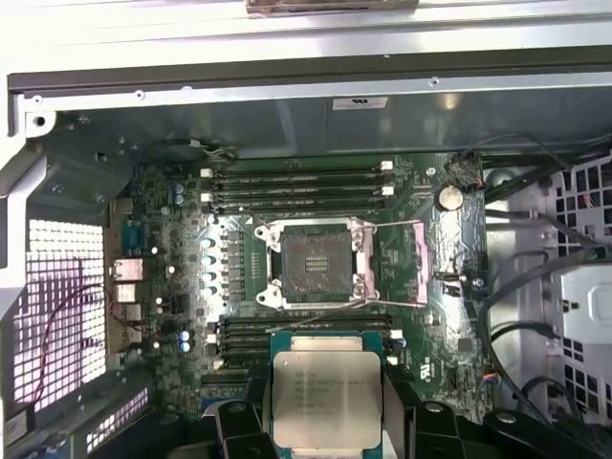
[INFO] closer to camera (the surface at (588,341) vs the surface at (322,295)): The surface at (588,341)
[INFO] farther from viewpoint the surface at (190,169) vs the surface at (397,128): The surface at (190,169)
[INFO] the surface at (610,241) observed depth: 0.262 m
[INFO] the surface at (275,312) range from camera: 0.321 m
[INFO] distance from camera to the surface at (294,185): 0.323 m
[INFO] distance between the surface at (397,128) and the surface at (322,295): 0.146 m
